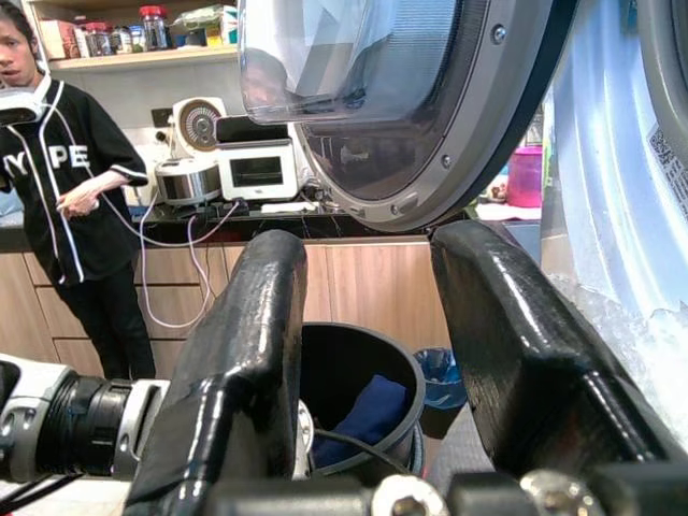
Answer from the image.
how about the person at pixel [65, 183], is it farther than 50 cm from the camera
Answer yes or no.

Yes.

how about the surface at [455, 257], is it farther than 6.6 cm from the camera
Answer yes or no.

Yes.

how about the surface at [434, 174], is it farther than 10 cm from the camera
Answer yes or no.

Yes.

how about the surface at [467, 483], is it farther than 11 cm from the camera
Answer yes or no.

No.

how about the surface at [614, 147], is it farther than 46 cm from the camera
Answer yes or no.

No.

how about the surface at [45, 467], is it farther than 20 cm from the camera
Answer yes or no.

Yes.

